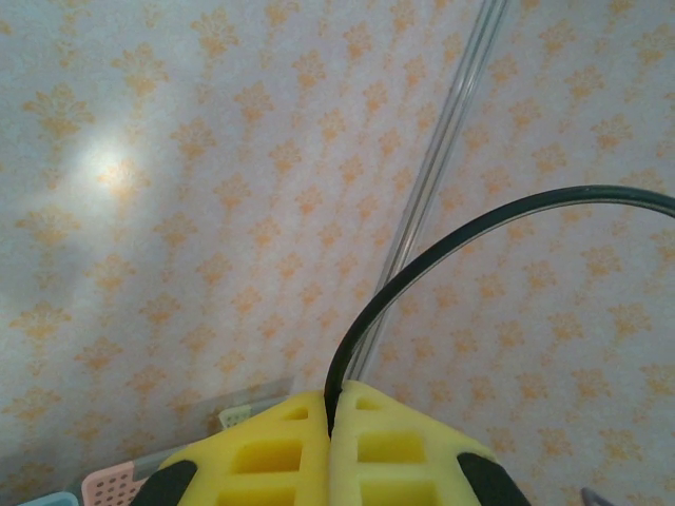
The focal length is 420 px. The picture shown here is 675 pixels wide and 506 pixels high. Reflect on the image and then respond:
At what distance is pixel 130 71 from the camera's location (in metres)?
0.434

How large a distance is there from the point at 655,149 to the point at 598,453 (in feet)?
1.548

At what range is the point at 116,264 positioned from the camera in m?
0.516

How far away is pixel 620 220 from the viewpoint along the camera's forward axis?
623mm

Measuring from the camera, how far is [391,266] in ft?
2.924

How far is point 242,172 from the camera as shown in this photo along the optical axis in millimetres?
574

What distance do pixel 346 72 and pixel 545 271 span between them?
18.20 inches

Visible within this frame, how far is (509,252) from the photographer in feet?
2.432

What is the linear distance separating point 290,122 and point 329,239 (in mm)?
235

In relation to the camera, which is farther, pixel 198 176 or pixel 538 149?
pixel 538 149

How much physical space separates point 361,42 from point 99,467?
0.758 m

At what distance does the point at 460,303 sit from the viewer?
812 mm

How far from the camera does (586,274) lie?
2.154ft

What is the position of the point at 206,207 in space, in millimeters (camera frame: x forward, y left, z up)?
(562, 171, 64)

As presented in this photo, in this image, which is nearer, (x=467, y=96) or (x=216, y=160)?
(x=216, y=160)

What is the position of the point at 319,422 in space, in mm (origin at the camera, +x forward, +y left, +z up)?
(74, 2, -30)

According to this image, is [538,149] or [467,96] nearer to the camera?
[538,149]
